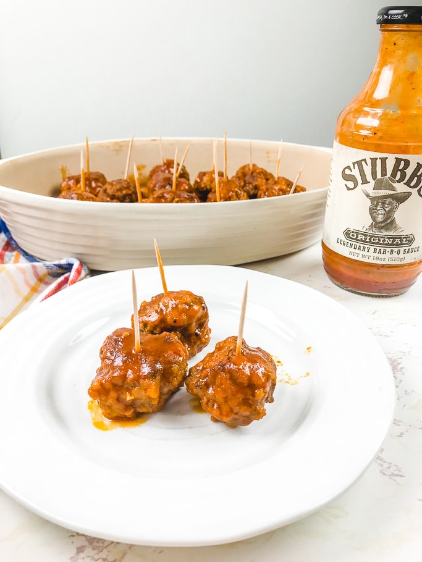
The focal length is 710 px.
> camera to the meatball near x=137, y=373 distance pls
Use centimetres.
32.2 cm
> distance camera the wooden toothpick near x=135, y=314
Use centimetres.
32.1 cm
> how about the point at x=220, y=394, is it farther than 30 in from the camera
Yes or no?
no
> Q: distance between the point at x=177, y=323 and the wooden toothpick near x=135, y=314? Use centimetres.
3.9 cm
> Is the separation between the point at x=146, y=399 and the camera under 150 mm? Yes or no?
no
